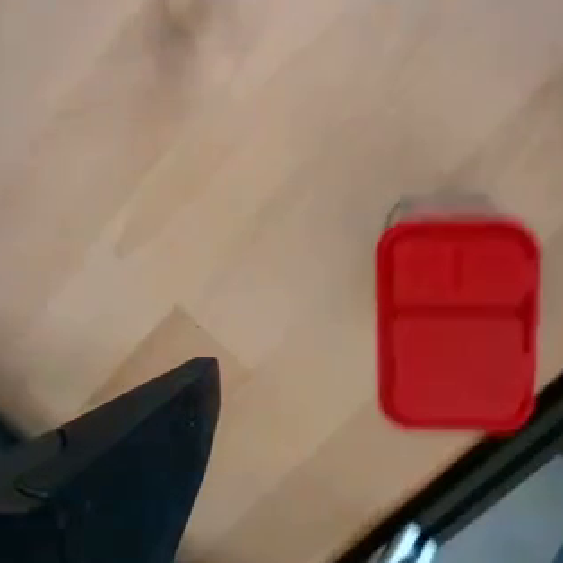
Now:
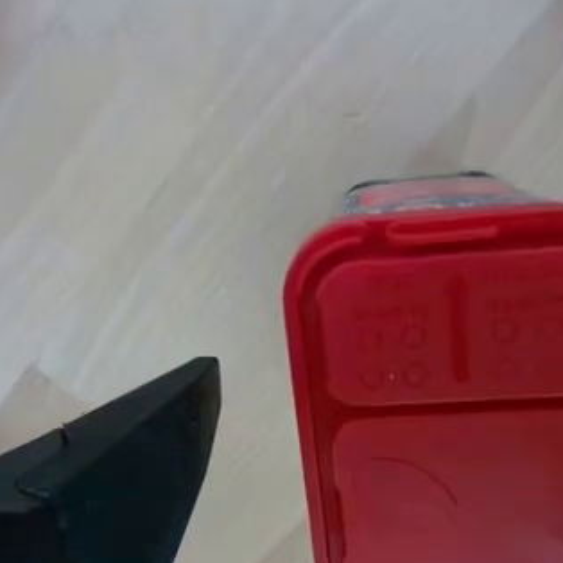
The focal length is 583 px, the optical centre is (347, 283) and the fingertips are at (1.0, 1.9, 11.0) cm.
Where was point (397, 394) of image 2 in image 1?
[427, 300]
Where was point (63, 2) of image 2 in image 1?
[228, 76]
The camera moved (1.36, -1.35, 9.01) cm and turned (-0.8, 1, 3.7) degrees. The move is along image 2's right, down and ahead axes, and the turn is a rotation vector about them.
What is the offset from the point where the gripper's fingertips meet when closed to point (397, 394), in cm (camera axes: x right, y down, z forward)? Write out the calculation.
In image 1: (427, 300)
Lens distortion: small
Corrected for the turn = (427, 300) rotated by (0.8, -1, -3.7) degrees = (417, 287)
Shift in y = 287 - 394 = -107 px
Pixels from centre = 287 - 283 = 4 px
Depth = (focal length * move down - pixels from centre * move ahead) / shift = (583 * (-1.35) - 4 * 9.01) / (-107) = (-787.05 - 36.04) / (-107) = -823.09 / (-107) = 7.7 cm
Right of the camera = (x - centre x) * depth / focal length = (397 - 347) * 7.7 / 583 = 0.7 cm
Down from the camera = (y - centre y) * depth / focal length = (394 - 283) * 7.7 / 583 = 1.5 cm
From the fingertips = (right, down, depth) - fingertips = (0.7, 1.5, 7.7) - (1.0, 1.9, 11.0) = (-0.3, -0.4, -3.3) cm
Between the fingers? maybe
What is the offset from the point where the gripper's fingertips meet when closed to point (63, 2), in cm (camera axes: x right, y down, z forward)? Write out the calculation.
In image 1: (228, 76)
Lens distortion: small
Corrected for the turn = (228, 76) rotated by (0.8, -1, -3.7) degrees = (203, 74)
Shift in x = 203 - 63 = 140 px
Pixels from centre = 203 - 347 = -144 px
Depth = (focal length * move right - pixels from centre * move ahead) / shift = (583 * 1.36 - (-144) * 9.01) / 140 = (792.88 - (-1297.44)) / 140 = 2090.32 / 140 = 14.9 cm
Right of the camera ≈ -7.4 cm
Down from the camera ≈ -7.3 cm
From the fingertips = (right, down, depth) - fingertips = (-7.4, -7.3, 14.9) - (1.0, 1.9, 11.0) = (-8.4, -9.2, 3.9) cm
Between the fingers? no
